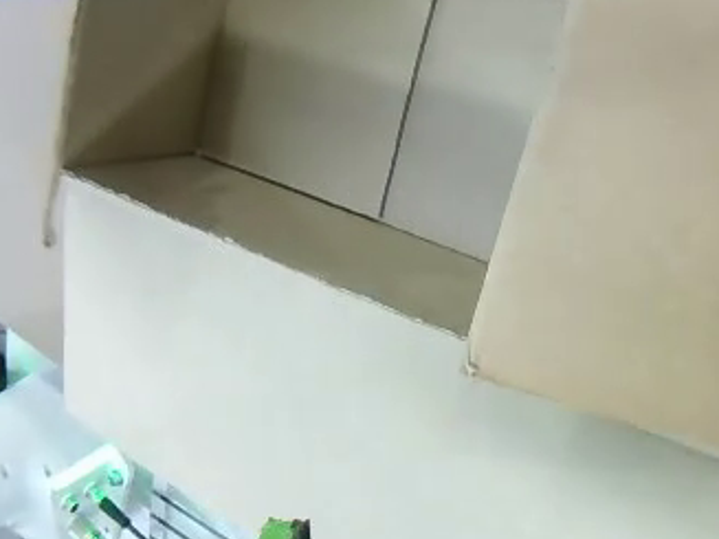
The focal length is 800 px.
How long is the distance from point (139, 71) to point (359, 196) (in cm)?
12.8

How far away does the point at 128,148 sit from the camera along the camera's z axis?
396 millimetres

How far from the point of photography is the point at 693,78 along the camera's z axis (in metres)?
0.182

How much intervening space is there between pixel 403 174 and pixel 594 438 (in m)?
0.171

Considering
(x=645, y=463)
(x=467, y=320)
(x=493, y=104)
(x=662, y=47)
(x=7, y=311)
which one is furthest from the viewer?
(x=7, y=311)

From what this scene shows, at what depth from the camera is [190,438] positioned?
0.355 metres

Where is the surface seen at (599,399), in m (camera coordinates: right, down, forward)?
(0.066, 0.036, 0.213)

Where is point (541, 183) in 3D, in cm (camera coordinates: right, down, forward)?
(4.6, -2.2, 20.0)

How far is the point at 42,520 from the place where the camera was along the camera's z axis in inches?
26.73

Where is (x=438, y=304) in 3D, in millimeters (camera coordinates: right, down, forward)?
(29, 13, 296)

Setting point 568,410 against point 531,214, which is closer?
point 531,214

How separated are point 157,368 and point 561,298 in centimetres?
21.4

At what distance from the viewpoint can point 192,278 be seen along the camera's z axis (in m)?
0.331

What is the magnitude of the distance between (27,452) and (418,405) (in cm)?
50.0

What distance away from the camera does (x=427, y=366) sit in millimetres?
277

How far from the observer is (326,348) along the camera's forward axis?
0.300 m

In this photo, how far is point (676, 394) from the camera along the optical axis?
20.7 centimetres

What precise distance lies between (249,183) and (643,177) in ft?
0.818

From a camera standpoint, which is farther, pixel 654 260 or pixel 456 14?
pixel 456 14

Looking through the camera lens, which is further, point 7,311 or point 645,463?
point 7,311

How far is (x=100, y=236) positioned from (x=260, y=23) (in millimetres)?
138

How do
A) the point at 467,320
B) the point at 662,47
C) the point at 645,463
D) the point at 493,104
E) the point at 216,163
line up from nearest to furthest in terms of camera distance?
the point at 662,47
the point at 645,463
the point at 467,320
the point at 493,104
the point at 216,163

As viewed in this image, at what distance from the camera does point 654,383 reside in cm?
20.8
